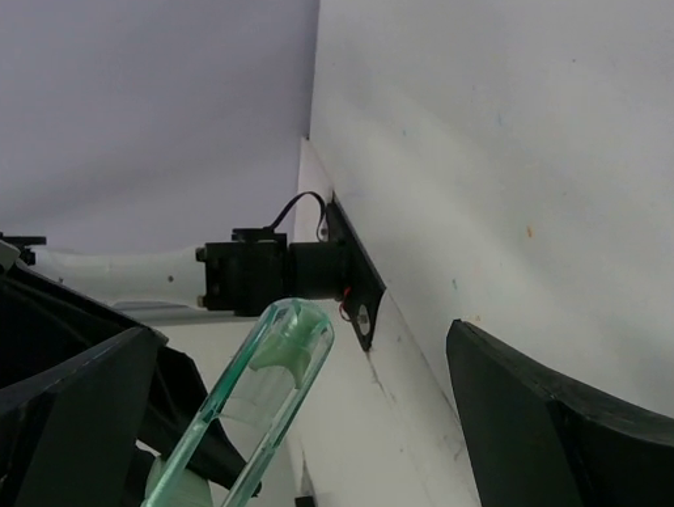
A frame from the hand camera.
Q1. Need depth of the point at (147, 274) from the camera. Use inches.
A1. Close to 19.7 in.

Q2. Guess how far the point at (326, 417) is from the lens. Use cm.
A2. I'd estimate 71.5 cm.

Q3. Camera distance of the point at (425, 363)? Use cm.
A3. I'd say 37.8 cm.

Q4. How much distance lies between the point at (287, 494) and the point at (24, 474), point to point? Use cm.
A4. My estimate is 113.2 cm.

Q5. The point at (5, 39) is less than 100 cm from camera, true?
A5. yep

